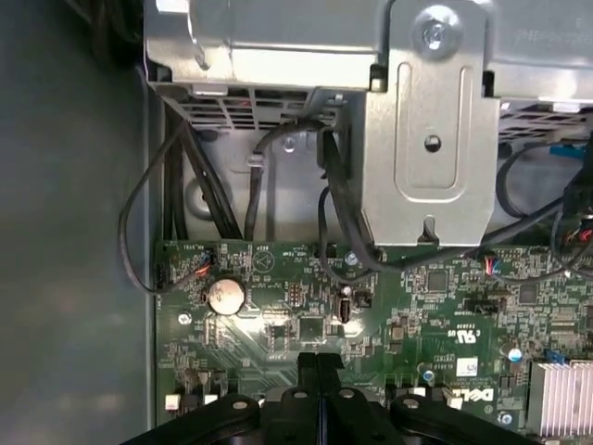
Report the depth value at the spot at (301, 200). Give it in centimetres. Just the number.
22.4

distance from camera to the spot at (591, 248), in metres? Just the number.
0.217

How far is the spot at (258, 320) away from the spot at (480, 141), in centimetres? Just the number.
14.8

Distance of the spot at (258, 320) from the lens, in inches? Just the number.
8.4

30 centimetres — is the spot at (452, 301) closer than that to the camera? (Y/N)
Y.

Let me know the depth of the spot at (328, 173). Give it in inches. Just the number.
5.6

